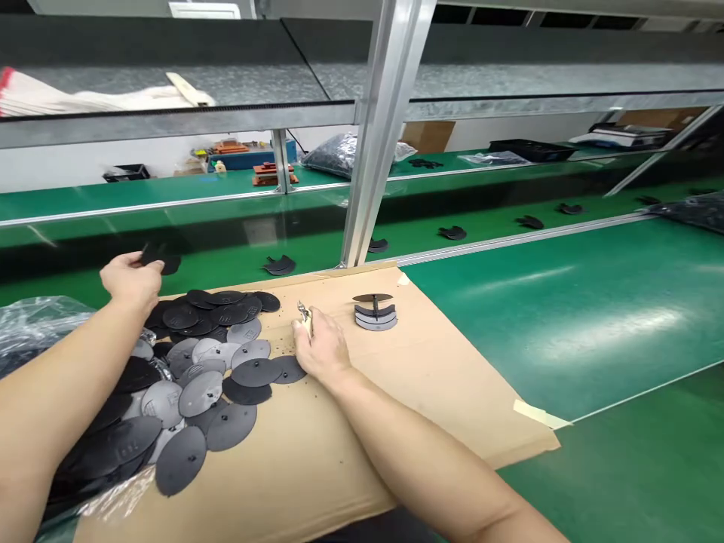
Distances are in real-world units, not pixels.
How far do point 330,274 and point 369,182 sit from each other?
26.0 cm

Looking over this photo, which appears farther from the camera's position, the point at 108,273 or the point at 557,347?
the point at 557,347

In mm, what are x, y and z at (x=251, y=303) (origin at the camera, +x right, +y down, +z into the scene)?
(-213, 82, 423)

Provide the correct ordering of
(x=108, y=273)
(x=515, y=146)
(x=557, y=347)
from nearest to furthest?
(x=108, y=273)
(x=557, y=347)
(x=515, y=146)

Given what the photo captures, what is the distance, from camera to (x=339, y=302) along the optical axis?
472 mm

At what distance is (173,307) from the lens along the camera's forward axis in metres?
0.37

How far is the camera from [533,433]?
1.207ft

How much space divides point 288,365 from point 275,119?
44.9 centimetres

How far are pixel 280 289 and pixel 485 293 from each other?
1.435ft

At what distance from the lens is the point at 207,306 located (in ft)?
1.33

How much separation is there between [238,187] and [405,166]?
89.6 cm

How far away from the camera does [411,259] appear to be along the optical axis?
2.013 feet

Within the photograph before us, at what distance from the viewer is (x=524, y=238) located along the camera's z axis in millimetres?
794

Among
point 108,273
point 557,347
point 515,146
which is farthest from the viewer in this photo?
point 515,146

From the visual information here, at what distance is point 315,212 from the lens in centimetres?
138.6

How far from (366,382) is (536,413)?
0.805ft

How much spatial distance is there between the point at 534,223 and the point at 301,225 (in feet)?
3.86

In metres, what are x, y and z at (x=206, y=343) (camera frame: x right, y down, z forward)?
(-0.251, 0.158, 0.341)

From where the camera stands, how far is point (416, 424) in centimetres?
29.2

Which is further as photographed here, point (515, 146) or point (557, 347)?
point (515, 146)

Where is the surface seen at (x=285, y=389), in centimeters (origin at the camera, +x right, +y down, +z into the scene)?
(-11.3, 23.0, 33.4)

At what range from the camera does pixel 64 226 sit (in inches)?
56.42
